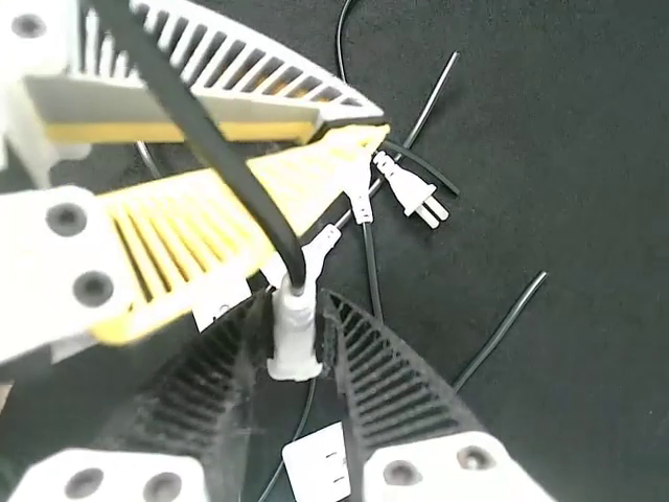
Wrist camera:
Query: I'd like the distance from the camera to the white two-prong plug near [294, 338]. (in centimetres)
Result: The camera is 12.2 centimetres from the white two-prong plug near [294, 338].
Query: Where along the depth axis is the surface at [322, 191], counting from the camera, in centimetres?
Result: Approximately 9.2 centimetres.
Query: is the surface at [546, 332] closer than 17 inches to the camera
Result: yes
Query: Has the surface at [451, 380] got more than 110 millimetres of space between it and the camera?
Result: yes
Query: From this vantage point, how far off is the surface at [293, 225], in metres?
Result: About 0.088 metres.
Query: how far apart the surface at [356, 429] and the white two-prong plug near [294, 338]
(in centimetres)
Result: Approximately 4.1 centimetres.
